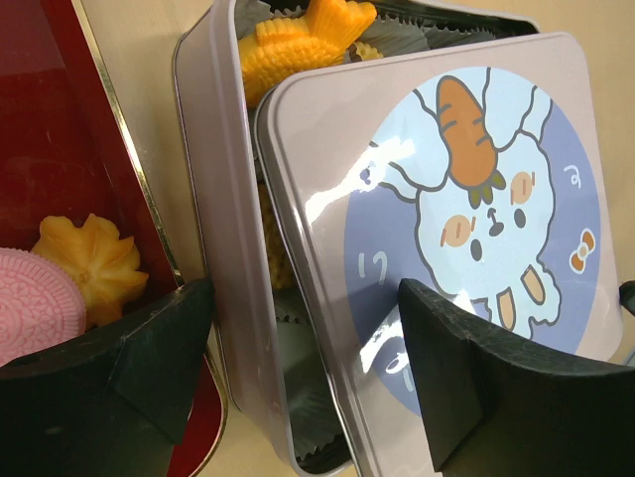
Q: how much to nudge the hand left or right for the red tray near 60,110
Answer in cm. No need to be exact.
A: It comes to 8 cm to the left.
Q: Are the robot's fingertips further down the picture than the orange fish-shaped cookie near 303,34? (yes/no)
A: Yes.
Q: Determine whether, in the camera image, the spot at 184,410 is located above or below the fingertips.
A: In the camera image, the spot at 184,410 is below the fingertips.
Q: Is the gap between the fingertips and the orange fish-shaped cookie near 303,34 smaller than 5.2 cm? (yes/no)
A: no
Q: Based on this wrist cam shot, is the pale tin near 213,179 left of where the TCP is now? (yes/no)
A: yes
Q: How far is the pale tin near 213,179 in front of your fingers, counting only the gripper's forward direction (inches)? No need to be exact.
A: The pale tin near 213,179 is 1 in ahead.
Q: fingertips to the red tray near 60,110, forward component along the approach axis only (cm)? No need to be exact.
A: That'd be 4 cm.
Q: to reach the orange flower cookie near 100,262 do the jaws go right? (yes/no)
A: no
